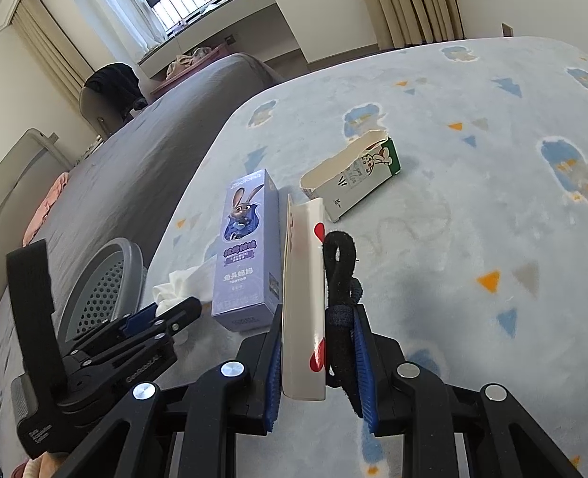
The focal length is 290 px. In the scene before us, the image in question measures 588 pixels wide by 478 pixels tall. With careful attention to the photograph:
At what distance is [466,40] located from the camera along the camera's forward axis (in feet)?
1.19

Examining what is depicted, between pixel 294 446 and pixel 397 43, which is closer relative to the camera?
pixel 294 446

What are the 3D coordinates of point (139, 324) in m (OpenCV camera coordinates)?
(-0.132, 0.071, 0.214)

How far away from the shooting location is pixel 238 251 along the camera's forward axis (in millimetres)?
222

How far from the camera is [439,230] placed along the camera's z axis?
0.627 feet

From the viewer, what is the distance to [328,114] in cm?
36.3

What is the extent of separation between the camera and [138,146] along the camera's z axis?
69.4 cm

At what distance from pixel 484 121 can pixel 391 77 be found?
0.18m

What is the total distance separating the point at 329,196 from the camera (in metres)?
0.23

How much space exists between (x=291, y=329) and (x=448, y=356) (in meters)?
0.10

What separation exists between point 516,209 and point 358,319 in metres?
0.16

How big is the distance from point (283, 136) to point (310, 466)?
14.42 inches

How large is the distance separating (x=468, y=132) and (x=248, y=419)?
0.955ft

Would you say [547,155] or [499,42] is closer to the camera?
[547,155]

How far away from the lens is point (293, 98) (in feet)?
1.47

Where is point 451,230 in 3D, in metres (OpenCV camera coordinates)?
(0.112, -0.007, 0.187)

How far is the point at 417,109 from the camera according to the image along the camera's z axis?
0.29 meters

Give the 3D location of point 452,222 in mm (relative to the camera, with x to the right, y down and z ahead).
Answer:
(115, -13, 190)

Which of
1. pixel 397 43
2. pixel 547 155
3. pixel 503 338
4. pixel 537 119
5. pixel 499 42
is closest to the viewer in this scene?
pixel 503 338

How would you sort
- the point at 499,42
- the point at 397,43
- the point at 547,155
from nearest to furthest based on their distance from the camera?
the point at 547,155, the point at 499,42, the point at 397,43

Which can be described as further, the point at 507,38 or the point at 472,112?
the point at 507,38

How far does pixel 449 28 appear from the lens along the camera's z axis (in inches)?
46.29

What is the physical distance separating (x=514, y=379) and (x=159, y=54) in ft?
9.41
